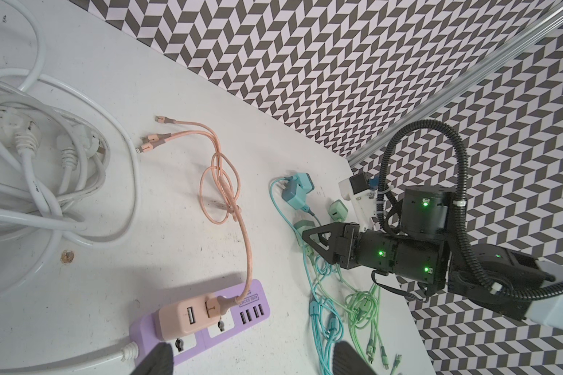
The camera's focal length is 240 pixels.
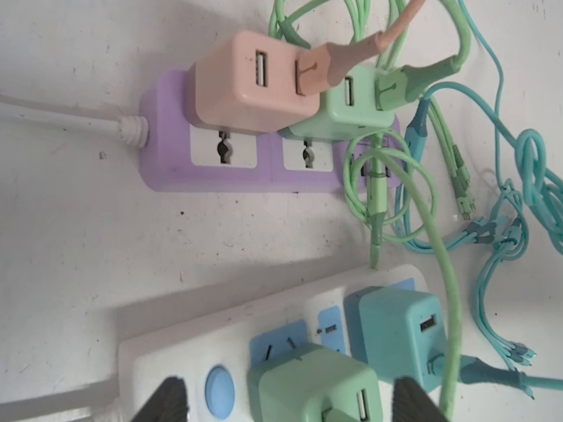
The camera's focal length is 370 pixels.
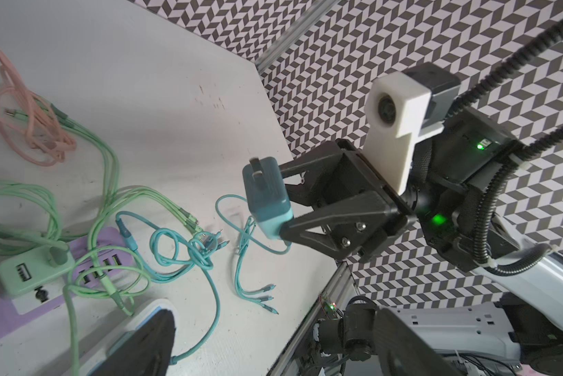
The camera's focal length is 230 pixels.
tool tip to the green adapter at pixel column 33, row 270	7.9 in
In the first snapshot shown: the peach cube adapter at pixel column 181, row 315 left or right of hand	Left
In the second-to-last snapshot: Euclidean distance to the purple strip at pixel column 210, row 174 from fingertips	4.0 in
